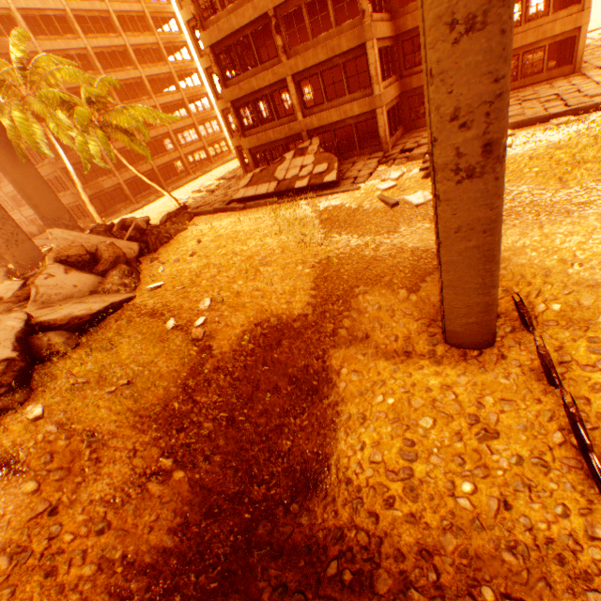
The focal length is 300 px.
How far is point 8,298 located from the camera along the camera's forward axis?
32.2 feet

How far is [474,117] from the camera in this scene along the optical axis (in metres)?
4.72

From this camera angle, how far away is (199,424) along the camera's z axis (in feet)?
22.5

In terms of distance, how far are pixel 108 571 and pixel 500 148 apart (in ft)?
30.6

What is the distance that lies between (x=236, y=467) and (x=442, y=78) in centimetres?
812

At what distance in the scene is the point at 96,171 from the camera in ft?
105

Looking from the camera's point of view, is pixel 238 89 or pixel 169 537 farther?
pixel 238 89

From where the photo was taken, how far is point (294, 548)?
5.55m

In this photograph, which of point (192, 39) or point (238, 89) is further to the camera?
point (192, 39)

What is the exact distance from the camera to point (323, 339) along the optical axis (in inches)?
345

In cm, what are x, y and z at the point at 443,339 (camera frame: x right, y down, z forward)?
(378, 103, 794)

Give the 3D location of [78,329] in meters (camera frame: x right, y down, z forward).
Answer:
(-5.99, 0.77, 8.10)

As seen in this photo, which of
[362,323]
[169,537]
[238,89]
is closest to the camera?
[169,537]

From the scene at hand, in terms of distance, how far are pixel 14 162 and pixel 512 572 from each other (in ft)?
88.0

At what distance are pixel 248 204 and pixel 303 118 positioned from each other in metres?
6.53

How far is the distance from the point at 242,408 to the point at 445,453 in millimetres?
4531

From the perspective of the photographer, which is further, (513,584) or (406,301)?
(406,301)

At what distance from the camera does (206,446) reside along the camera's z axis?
6.57 meters

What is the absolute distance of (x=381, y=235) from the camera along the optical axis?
11281 millimetres

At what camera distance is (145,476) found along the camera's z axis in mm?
5867

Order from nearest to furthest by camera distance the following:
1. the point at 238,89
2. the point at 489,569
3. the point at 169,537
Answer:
1. the point at 489,569
2. the point at 169,537
3. the point at 238,89

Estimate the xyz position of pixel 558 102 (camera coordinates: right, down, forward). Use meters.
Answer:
(13.17, -10.10, 15.35)

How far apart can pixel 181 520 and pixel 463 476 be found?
5.28m
